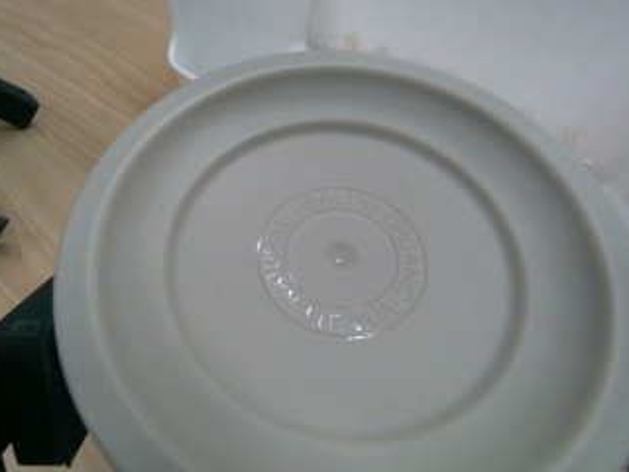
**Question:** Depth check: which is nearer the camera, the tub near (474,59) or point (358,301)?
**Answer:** point (358,301)

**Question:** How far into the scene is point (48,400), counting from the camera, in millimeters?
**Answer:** 60mm

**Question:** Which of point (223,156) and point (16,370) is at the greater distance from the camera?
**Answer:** point (223,156)

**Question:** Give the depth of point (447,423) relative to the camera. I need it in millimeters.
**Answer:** 64mm

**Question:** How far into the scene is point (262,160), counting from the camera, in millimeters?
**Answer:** 84mm

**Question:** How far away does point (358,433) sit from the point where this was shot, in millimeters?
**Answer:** 63mm

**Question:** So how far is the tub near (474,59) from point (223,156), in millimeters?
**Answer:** 222mm

